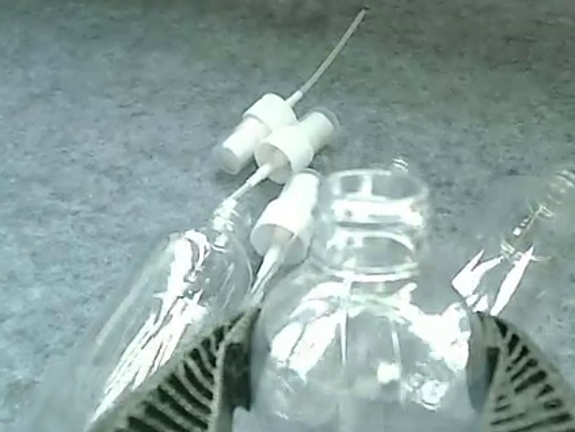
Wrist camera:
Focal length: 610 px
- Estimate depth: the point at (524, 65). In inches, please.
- 13.2 in
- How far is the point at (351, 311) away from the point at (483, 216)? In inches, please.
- 6.5 in
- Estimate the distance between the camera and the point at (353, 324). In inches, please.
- 4.3 in
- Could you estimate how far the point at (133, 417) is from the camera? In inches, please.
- 3.6 in
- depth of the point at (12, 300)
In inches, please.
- 10.0 in
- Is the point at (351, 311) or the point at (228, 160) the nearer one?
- The point at (351, 311)
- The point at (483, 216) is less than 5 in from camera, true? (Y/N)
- N
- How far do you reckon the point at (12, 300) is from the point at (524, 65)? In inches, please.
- 11.1 in
